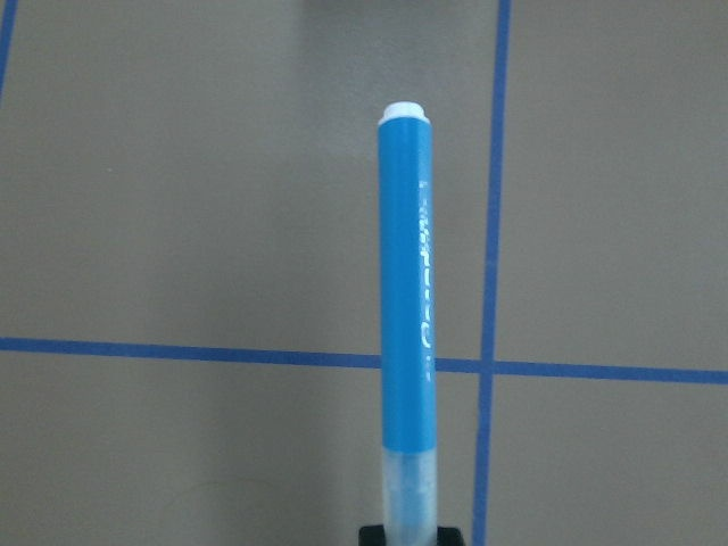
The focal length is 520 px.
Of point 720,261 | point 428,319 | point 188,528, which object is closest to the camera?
point 428,319

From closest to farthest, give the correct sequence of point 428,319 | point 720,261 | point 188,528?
point 428,319, point 188,528, point 720,261

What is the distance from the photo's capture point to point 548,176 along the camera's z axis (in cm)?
41.1

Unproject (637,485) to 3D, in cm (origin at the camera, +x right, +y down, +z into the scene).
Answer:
(20.3, 15.9, 38.8)

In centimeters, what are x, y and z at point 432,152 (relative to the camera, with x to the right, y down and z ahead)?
(5.4, -9.3, 41.2)

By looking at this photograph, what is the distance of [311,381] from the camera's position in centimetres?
39.3

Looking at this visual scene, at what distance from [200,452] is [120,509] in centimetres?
7.0

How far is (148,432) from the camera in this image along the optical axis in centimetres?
38.8

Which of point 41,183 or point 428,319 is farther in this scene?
point 41,183

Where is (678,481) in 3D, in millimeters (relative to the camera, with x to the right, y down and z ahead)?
(234, 157, 388)

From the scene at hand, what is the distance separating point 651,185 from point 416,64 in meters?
0.208

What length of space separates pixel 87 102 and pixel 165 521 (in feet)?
1.070

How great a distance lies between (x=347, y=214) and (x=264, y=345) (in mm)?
118

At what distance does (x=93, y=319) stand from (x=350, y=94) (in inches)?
10.35

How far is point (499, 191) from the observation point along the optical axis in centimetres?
41.0

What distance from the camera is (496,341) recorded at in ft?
1.303

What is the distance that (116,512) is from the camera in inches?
15.02

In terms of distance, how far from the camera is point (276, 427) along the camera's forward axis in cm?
38.9

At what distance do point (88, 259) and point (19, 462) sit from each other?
15.6cm

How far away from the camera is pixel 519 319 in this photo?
39.9 centimetres

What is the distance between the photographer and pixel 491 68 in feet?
1.380

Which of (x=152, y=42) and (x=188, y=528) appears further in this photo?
(x=152, y=42)

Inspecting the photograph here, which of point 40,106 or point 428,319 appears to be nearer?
point 428,319
